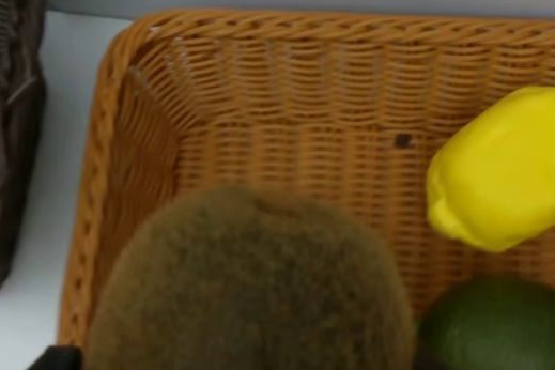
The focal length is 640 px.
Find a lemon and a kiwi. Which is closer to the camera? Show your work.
Lemon: at (492, 175), depth: about 27.6 cm
Kiwi: at (251, 338), depth: about 8.9 cm
Depths: 8.9 < 27.6
Closer to the camera: kiwi
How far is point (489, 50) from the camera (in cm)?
29.9
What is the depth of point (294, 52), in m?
0.307
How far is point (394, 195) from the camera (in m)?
0.349
